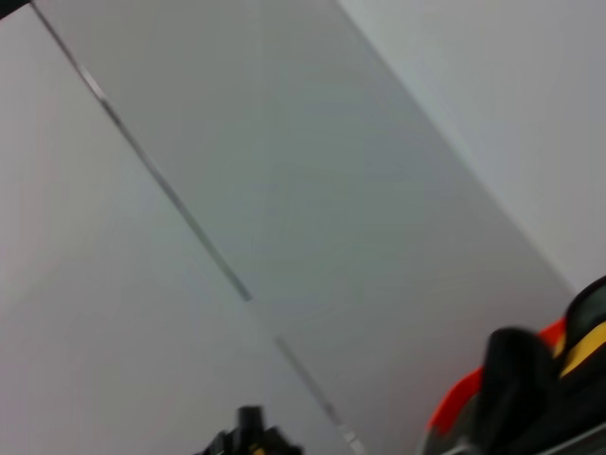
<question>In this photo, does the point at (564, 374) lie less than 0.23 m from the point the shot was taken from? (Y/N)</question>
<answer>N</answer>
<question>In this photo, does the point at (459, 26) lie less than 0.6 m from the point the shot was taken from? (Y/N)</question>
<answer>N</answer>
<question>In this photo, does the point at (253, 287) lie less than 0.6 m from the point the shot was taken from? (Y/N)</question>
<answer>N</answer>
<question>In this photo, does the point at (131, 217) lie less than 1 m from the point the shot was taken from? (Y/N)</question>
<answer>Y</answer>
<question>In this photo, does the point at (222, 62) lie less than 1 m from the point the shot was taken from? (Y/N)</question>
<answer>Y</answer>
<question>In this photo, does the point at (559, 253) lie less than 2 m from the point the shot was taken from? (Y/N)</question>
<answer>Y</answer>
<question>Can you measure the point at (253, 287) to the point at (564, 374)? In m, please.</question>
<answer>The direct distance between the point at (253, 287) and the point at (564, 374) works out to 0.418 m.</answer>
